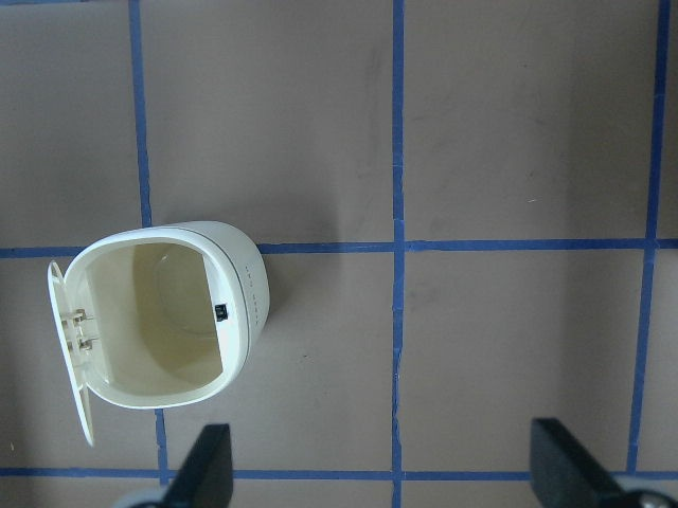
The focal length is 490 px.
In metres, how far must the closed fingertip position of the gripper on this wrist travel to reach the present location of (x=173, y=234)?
0.23

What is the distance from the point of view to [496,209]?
0.46 m

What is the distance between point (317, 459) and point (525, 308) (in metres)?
0.26

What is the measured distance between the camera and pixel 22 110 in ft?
1.51

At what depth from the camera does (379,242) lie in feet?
1.53

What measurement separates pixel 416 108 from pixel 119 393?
342 millimetres

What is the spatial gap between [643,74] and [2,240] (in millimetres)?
624

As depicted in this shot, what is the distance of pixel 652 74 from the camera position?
1.427 feet

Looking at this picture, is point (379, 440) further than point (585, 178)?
Yes

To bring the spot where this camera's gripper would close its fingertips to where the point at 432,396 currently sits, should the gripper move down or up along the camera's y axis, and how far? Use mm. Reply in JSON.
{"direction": "down", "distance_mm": 86}

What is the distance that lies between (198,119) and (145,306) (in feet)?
0.60

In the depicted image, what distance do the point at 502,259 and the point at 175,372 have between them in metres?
0.32

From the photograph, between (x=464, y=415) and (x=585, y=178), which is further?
(x=464, y=415)

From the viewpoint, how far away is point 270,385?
49.4 cm

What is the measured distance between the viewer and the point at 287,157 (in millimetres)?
459

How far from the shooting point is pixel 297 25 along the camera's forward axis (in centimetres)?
44.0

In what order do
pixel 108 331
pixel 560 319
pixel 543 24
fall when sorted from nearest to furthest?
pixel 108 331
pixel 543 24
pixel 560 319

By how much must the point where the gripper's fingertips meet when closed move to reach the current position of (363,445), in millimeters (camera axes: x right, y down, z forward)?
(8, 139, 340)

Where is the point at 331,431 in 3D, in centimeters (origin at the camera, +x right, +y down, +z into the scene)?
(-1.5, 18.4, 49.8)

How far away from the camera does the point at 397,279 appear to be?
0.47 m

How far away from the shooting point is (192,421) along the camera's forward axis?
0.50 m

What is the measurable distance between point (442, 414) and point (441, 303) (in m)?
0.12

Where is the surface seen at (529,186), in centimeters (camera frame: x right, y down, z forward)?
(17.1, -5.9, 45.4)

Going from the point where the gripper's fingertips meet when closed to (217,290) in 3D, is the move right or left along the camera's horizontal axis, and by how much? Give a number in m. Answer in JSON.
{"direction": "left", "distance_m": 0.102}

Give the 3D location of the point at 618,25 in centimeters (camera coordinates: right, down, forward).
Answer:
(24.1, -19.9, 43.0)

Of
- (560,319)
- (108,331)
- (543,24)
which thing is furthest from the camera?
(560,319)
